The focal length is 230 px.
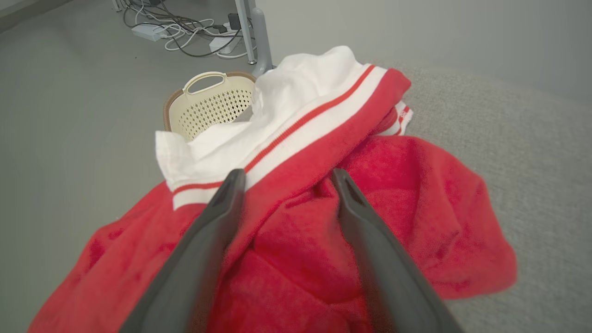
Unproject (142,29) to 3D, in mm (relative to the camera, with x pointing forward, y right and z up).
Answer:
(1181, -813, 714)

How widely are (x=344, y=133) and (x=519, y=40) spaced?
0.467m

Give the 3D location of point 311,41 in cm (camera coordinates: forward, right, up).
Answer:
(59.4, 4.6, 31.9)

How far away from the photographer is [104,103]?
2.965 feet

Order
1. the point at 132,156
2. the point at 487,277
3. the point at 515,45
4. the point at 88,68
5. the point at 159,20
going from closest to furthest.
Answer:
the point at 487,277 < the point at 515,45 < the point at 132,156 < the point at 88,68 < the point at 159,20

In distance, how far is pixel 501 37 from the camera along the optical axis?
369 mm

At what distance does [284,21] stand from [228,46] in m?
0.502

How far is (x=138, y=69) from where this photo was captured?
1.018 metres

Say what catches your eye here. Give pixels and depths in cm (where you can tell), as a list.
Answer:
- crumpled red garment (406, 198)
- cream perforated basket (208, 107): 63.4 cm

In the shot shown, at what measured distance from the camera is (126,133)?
2.579ft

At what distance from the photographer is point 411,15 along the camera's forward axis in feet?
1.394

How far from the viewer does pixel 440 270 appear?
0.087 metres

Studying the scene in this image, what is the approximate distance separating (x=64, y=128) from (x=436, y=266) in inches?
44.79

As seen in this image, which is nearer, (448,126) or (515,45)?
(448,126)

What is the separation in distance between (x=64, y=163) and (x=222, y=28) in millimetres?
823

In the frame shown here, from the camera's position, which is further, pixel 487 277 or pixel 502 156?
pixel 502 156

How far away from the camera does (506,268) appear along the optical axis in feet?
0.277

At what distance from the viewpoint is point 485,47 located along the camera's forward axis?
1.288ft
